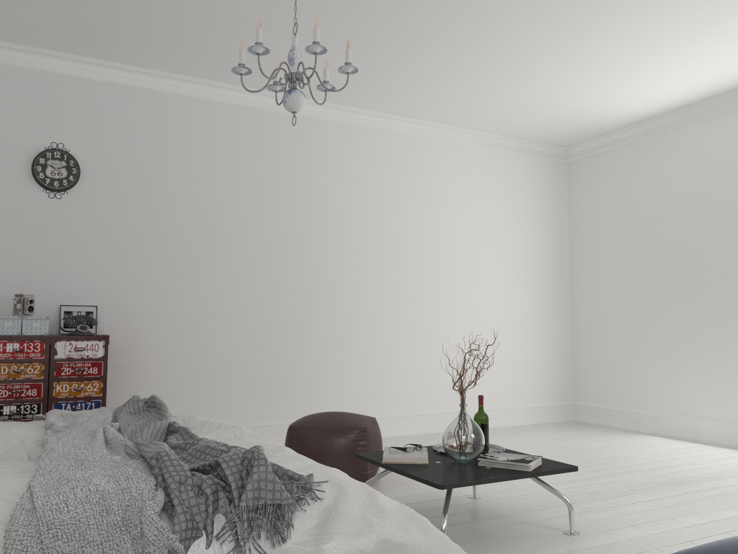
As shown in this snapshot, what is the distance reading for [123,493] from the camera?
161 centimetres

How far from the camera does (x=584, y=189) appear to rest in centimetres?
703

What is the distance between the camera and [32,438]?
254 cm

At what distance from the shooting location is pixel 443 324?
20.7ft

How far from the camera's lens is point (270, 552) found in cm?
169

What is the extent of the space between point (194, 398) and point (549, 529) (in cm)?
303

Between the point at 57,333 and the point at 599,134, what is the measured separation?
5.46m

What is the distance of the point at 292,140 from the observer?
568 cm

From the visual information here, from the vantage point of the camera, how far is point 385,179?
6.11 meters

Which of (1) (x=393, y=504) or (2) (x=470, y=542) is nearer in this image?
(1) (x=393, y=504)

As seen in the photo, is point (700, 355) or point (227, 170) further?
point (700, 355)

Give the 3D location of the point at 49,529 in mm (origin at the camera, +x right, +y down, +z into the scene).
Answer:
(-729, 576, 1457)

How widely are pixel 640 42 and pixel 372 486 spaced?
3594 mm

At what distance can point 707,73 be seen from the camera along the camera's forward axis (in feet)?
16.8

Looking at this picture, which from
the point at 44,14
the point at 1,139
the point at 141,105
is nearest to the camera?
the point at 44,14

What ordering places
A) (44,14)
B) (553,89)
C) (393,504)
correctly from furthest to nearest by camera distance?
(553,89) → (44,14) → (393,504)

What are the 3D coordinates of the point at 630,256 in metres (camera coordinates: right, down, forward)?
(2.64, -0.21, 6.45)

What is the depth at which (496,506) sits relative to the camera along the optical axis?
3553mm

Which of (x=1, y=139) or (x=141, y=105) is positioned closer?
(x=1, y=139)

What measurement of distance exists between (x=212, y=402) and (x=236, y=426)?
225 centimetres

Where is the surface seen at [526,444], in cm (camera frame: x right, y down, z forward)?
(135, 144, 550)

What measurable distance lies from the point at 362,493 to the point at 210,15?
3435 millimetres

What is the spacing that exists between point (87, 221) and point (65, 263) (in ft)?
1.16
